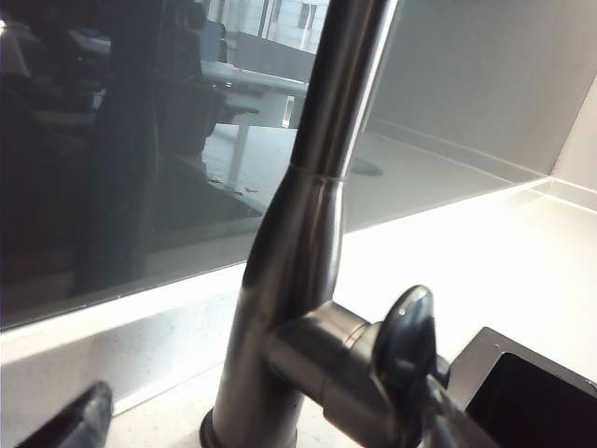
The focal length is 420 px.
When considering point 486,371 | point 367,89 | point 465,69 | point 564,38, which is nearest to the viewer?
point 367,89

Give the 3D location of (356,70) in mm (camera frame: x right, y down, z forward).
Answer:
(18, -54, 149)

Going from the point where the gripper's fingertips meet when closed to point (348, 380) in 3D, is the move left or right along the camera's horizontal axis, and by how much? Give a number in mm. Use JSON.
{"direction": "right", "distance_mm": 24}

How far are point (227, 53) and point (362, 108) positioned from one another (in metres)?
0.09

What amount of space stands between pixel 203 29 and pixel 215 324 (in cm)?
15.5

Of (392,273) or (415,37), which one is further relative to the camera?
(392,273)

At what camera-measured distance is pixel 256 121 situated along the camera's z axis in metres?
0.24

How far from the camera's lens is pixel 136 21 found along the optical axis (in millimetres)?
169

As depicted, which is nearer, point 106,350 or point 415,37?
point 106,350

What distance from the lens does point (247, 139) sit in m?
0.24

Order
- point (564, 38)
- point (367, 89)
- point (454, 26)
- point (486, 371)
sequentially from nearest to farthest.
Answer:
point (367, 89), point (486, 371), point (454, 26), point (564, 38)

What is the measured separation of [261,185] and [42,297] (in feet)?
0.43

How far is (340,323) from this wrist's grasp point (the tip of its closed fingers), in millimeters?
81

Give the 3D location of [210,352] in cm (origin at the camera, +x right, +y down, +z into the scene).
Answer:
(-5.7, 7.6, 25.2)

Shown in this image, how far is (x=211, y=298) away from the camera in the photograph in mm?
234

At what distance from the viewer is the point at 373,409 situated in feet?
0.48

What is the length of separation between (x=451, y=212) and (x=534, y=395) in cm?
28.5

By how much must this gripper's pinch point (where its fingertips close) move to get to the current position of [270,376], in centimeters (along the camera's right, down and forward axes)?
(-0.6, 2.6, 8.5)

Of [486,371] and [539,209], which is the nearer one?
[486,371]

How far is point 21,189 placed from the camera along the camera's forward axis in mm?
161

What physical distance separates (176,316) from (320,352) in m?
0.09

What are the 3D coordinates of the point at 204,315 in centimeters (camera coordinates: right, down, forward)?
(-5.7, 5.0, 23.5)

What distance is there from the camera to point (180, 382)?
241 mm

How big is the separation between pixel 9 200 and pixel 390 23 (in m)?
0.15

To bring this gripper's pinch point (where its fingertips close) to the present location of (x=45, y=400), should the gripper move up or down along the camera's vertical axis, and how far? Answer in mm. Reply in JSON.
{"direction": "down", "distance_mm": 36}

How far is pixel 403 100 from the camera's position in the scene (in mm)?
376

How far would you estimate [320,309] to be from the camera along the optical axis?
0.18 meters
